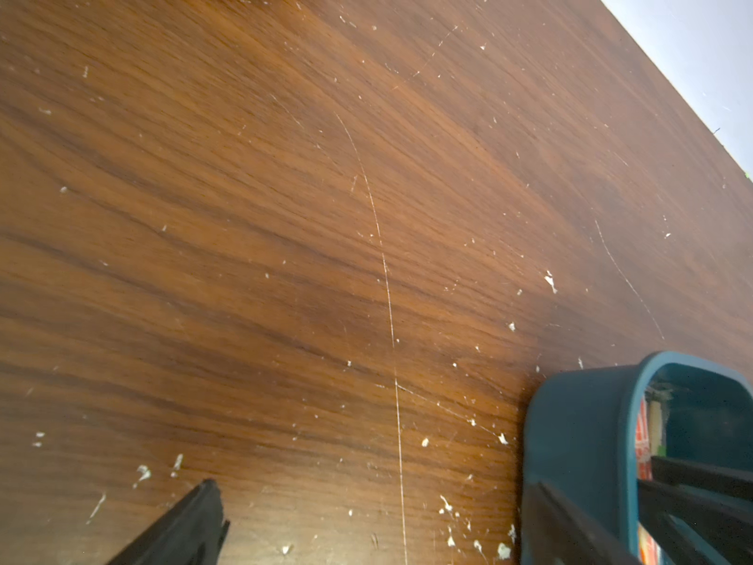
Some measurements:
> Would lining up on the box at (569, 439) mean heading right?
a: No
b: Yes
b: Yes
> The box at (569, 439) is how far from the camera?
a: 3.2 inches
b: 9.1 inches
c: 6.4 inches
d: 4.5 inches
c: 6.4 inches
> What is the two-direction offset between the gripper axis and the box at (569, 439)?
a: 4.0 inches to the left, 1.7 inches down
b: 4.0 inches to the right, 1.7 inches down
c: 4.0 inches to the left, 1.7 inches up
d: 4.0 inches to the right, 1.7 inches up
b: 4.0 inches to the right, 1.7 inches down
